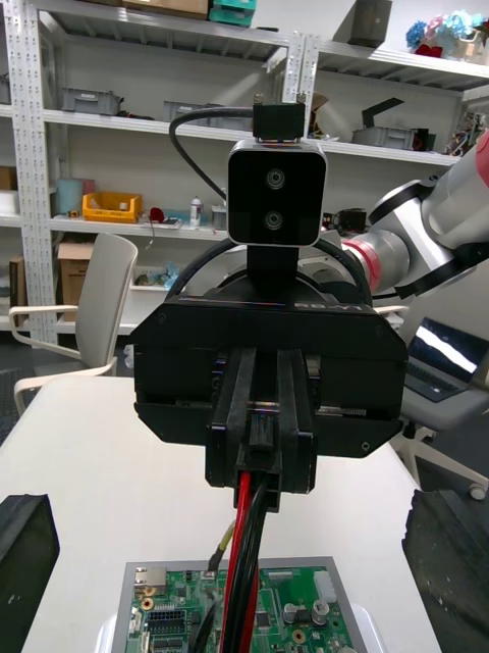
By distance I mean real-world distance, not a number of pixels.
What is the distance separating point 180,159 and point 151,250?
64.1 centimetres

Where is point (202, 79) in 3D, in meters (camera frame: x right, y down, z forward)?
(-0.250, -1.584, 2.552)

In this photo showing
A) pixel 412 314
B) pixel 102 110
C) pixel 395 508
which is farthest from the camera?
pixel 102 110

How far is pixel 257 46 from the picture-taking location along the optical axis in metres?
2.272

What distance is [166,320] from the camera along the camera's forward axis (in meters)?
0.157

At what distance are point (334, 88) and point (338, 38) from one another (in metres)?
0.342

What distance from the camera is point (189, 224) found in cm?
261.5

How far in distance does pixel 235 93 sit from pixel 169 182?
72.1 cm

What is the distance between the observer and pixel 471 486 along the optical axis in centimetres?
160.1

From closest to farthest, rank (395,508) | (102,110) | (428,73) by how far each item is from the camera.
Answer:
(395,508)
(102,110)
(428,73)

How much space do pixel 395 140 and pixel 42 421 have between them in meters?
2.519

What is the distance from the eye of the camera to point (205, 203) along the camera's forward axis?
2.802m

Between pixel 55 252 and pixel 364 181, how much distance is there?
217.3 cm

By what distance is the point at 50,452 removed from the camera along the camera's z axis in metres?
0.686

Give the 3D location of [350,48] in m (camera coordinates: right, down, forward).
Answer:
(0.626, -1.578, 2.254)

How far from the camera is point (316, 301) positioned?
17.8 cm

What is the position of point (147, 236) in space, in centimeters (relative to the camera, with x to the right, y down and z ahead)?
(-63.5, -60.2, 270.6)

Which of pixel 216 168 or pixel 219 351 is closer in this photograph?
pixel 219 351

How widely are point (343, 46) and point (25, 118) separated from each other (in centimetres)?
179.7

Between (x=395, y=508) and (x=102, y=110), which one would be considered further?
(x=102, y=110)

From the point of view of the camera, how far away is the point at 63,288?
2488 millimetres

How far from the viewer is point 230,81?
2.583m

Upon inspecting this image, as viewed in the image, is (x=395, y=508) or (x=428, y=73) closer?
(x=395, y=508)
